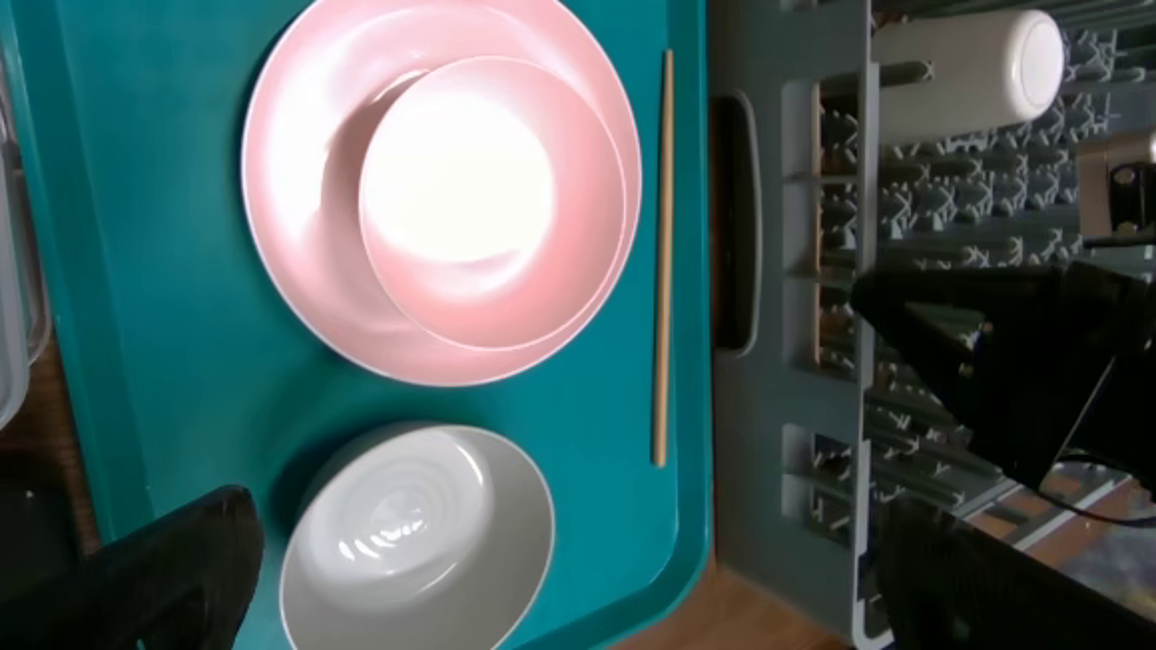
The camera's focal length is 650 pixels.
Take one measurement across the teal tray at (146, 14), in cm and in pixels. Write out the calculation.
Actual size ~ 30.4 cm
Opposite edges: (50, 291), (708, 291)
Size in pixels = 708 - 50 = 658 px
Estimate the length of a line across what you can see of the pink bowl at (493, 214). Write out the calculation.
Actual size ~ 12.0 cm
Opposite edges: (492, 58), (492, 347)
Size in pixels = 347 - 58 = 289 px
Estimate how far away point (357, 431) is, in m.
0.298
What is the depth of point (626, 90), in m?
0.349
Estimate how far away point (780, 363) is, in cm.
36.8
